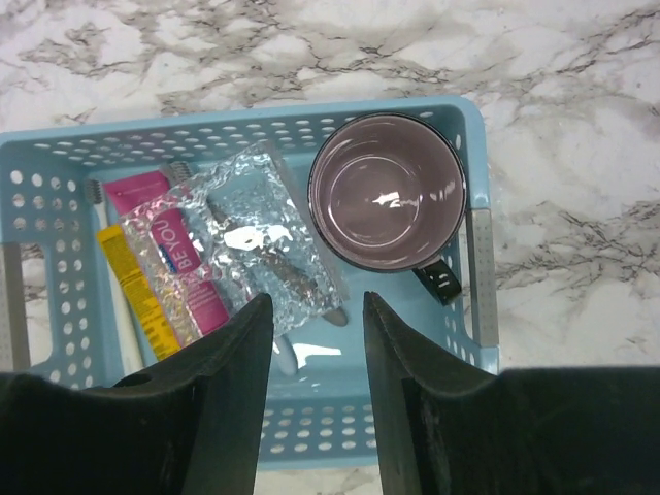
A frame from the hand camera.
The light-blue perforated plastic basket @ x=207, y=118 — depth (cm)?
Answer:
Roughly 23.0 cm.
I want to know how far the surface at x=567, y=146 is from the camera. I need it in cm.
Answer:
Roughly 30.7 cm.
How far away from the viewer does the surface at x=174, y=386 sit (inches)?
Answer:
Roughly 2.7 in.
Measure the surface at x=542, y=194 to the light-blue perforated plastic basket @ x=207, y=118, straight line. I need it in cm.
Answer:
Roughly 24.8 cm.
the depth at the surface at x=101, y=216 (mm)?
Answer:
Roughly 312 mm.
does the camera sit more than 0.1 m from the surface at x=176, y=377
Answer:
No.
